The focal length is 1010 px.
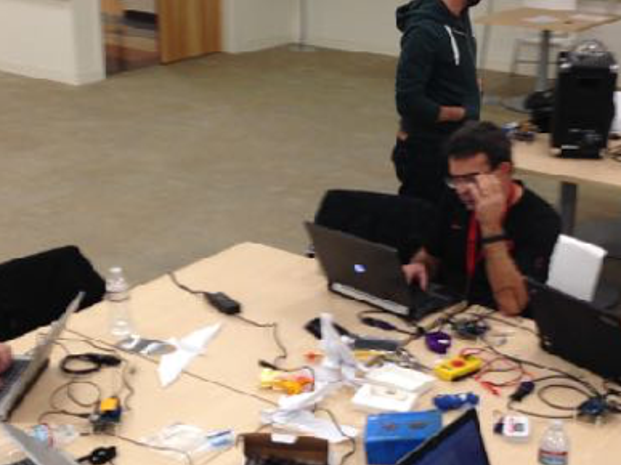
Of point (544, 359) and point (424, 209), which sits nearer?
point (544, 359)

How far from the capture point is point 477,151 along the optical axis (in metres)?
2.95

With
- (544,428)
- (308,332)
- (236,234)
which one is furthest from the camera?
(236,234)

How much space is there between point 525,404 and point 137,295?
4.01 ft

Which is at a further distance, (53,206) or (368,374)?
(53,206)

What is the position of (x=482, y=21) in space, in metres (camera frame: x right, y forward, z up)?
(1.23, 7.34, 1.50)

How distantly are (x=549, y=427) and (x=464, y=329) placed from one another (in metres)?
0.53

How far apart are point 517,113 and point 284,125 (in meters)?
1.69

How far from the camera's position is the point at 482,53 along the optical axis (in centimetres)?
878

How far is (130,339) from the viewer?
2696 millimetres

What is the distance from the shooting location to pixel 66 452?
7.12 ft

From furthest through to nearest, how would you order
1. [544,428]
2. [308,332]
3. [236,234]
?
[236,234] → [308,332] → [544,428]

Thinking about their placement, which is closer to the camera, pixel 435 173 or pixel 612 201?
pixel 435 173

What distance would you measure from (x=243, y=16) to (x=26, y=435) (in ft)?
25.3

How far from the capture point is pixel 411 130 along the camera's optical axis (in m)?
3.82

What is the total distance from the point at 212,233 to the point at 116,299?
2392 millimetres

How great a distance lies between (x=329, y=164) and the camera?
20.6 ft

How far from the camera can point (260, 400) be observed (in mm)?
2394

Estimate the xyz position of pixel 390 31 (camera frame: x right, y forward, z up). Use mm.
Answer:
(723, 9237, 1795)

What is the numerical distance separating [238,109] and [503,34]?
8.37 feet

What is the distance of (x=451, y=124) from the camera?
3782 millimetres

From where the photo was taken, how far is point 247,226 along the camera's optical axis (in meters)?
5.26

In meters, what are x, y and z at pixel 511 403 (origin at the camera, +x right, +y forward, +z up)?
(0.48, 2.37, -0.41)
